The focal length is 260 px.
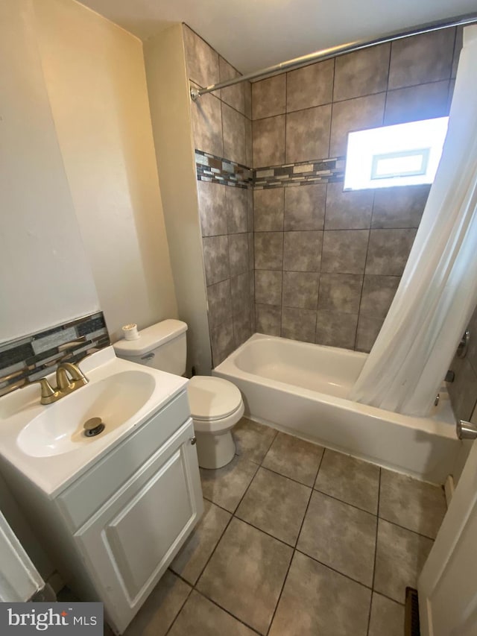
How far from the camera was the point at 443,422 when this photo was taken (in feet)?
4.44

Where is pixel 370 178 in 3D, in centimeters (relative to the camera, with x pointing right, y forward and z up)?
(90, 175, 94)

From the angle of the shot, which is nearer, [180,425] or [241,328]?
[180,425]

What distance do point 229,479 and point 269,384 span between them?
599mm

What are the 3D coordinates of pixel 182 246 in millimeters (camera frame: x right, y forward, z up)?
(-354, 1618, 449)

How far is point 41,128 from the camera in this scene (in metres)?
0.90

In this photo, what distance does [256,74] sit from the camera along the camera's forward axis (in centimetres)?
121

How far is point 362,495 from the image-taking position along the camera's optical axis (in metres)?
1.36

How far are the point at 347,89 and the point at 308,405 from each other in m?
1.97

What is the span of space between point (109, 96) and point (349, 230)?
159cm

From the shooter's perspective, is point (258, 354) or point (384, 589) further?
point (258, 354)

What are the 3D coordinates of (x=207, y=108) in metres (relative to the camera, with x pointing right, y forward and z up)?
(-0.18, 1.47, 1.19)

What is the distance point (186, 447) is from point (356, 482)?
3.36 feet

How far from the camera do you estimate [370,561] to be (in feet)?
3.60

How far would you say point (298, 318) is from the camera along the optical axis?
221 cm

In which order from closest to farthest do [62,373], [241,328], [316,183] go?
[62,373] < [316,183] < [241,328]

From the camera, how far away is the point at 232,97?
1.65 metres

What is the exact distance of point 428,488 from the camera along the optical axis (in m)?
1.37

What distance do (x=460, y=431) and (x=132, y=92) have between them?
197 cm

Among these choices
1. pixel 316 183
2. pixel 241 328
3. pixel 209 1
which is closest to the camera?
pixel 209 1

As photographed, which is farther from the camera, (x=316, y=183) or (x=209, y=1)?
(x=316, y=183)

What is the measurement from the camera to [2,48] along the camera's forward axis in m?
0.79

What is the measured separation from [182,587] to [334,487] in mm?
843
